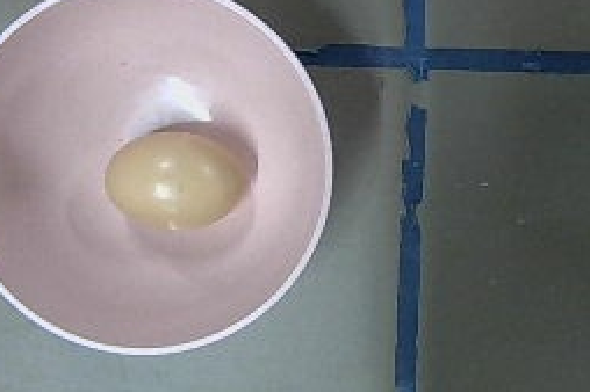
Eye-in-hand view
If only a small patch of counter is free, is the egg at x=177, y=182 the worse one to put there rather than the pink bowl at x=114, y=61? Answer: no
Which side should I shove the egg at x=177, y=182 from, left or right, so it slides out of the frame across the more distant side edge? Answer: left
